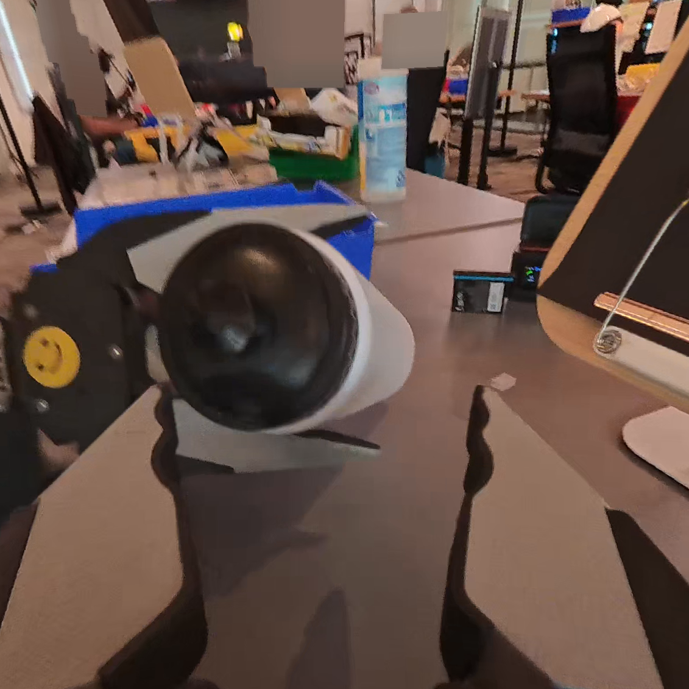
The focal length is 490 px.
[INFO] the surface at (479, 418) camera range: 5 inches
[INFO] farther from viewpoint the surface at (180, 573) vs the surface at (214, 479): The surface at (214, 479)
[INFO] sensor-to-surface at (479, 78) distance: 76 inches
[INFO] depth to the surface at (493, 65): 77 inches
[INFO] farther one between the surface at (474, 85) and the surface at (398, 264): The surface at (474, 85)
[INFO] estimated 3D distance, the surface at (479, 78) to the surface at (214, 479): 78 inches
